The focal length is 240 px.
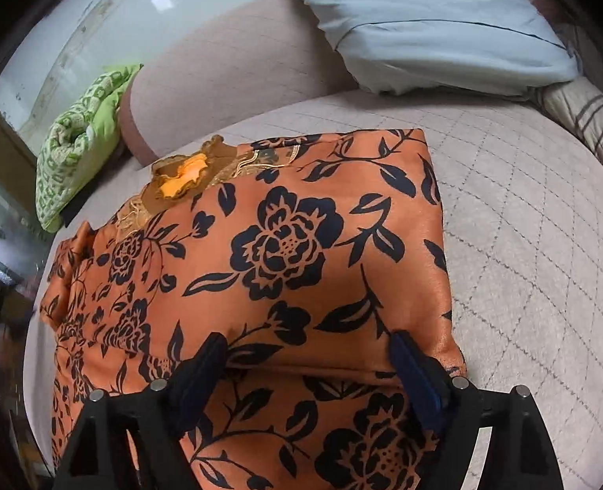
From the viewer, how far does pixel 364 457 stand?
0.076 m

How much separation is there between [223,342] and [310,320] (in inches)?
1.72

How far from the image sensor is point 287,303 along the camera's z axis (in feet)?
0.391

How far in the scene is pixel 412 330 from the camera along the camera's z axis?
97mm

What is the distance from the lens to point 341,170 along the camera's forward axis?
0.491 ft

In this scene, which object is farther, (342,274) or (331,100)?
(331,100)

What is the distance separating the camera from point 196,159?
0.773 feet

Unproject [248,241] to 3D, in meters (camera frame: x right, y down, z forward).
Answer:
(-0.032, -0.002, 0.143)

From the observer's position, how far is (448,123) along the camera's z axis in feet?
0.623

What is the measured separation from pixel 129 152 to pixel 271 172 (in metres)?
0.533

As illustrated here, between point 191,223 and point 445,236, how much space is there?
174 mm

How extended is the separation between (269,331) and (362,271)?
0.179ft

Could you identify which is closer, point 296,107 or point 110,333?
point 110,333

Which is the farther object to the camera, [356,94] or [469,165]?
[356,94]

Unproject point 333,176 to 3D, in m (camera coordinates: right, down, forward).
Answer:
(0.020, -0.044, 0.149)

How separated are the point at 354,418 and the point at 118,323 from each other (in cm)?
19.8

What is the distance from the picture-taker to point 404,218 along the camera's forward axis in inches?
4.78

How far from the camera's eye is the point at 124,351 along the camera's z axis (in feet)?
0.458

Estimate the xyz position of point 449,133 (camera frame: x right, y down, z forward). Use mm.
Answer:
(139, -111, 182)

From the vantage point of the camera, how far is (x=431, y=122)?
19.7 centimetres

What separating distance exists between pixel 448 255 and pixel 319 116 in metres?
0.229

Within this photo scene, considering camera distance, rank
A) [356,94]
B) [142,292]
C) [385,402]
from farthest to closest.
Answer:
[356,94] → [142,292] → [385,402]

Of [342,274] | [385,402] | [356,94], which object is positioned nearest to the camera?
[385,402]
